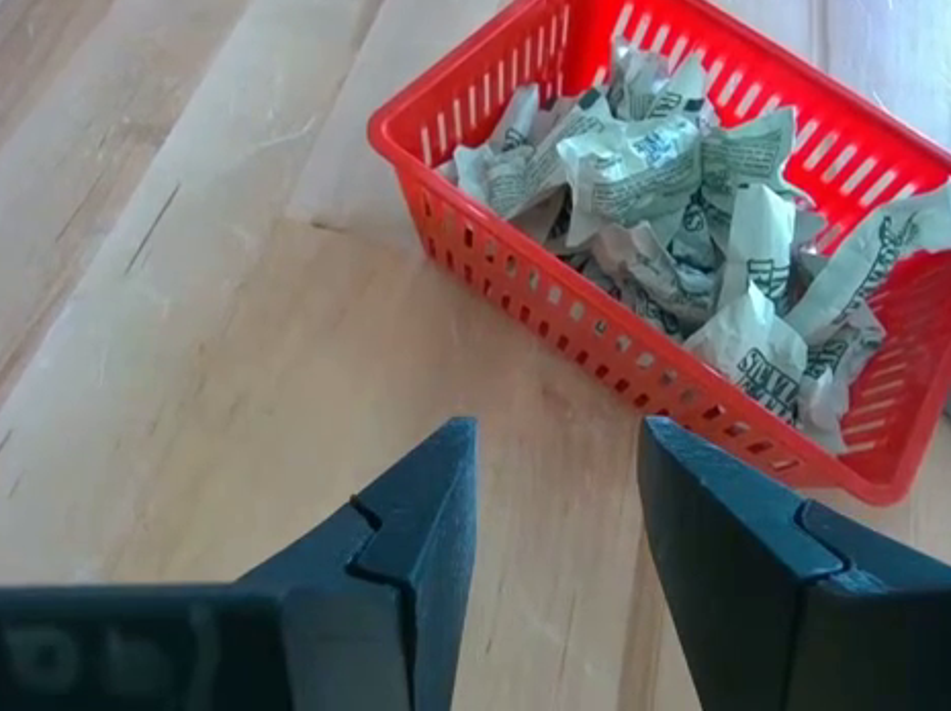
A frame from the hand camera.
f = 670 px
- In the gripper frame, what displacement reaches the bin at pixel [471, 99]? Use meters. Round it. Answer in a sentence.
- The hand-frame displacement from the fingertips to the bin at pixel [471, 99] is 0.02 meters left, 0.05 meters up and 0.10 meters forward.
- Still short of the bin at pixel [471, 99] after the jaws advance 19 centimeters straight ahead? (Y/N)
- N
